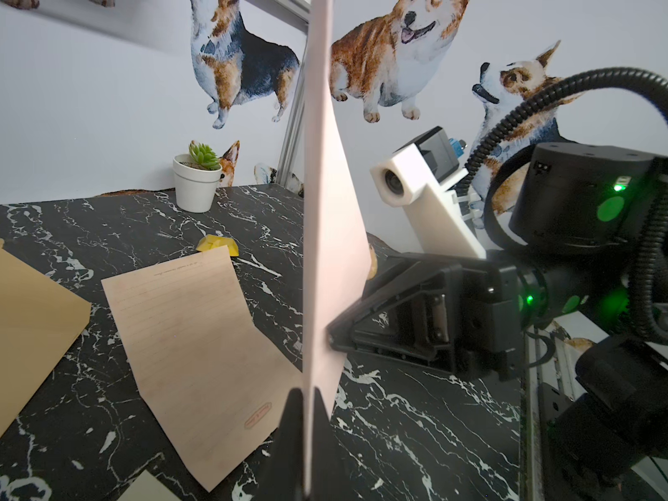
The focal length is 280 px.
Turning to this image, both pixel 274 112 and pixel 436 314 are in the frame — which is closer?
pixel 436 314

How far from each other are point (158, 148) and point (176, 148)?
37mm

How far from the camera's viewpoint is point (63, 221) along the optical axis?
1.248 ft

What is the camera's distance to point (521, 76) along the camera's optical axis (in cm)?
55.6

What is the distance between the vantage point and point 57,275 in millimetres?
302

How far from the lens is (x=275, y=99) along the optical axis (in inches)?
28.54

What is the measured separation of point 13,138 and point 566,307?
67.1 centimetres

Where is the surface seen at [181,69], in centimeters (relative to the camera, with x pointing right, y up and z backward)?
(-29.7, 32.9, -50.9)

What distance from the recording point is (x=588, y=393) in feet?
1.116

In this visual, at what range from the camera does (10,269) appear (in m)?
0.251

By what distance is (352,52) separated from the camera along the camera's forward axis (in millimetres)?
691

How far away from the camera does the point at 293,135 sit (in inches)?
31.75

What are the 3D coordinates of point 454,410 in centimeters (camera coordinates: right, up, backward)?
(14.3, -18.1, -36.1)

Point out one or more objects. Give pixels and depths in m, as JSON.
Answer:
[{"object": "lined tan sheet", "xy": [192, 347], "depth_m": 0.282}]

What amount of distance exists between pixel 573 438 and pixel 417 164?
37.5 cm

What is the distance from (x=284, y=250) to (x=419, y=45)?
1.667 feet

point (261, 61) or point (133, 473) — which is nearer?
point (133, 473)

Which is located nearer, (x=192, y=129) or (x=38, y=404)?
(x=38, y=404)
